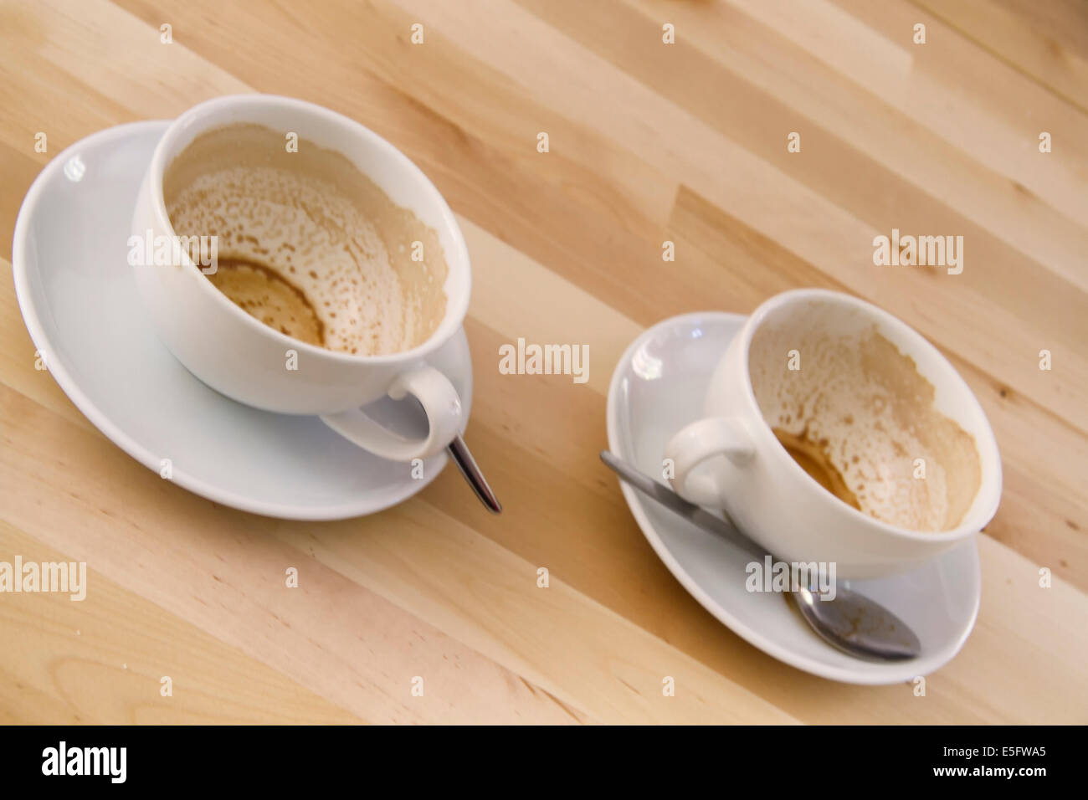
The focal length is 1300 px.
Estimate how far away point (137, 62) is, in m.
0.455
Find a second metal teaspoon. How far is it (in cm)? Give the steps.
Location: (820, 615)
Edges: (601, 454), (914, 656)
Size in pixels = √((914 - 601)² + (656 - 454)²) = 373 px
Actual size ≈ 12.5 cm
Depth = focal length · actual size / size in pixels = 1300 · 12.5 / 373 = 43.6 cm
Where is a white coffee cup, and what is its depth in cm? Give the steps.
Location: (262, 346)
Edges: (181, 118), (419, 457)
Size in pixels = √((419 - 181)² + (457 - 118)²) = 414 px
Actual size ≈ 12.1 cm
Depth = focal length · actual size / size in pixels = 1300 · 12.1 / 414 = 38.0 cm
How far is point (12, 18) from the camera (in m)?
0.442
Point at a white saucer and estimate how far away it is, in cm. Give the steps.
Location: (156, 382)
Edges: (18, 212), (368, 513)
Size in pixels = √((368 - 18)² + (513 - 212)²) = 462 px
Actual size ≈ 13.8 cm
Depth = focal length · actual size / size in pixels = 1300 · 13.8 / 462 = 38.8 cm
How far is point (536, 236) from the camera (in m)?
0.493
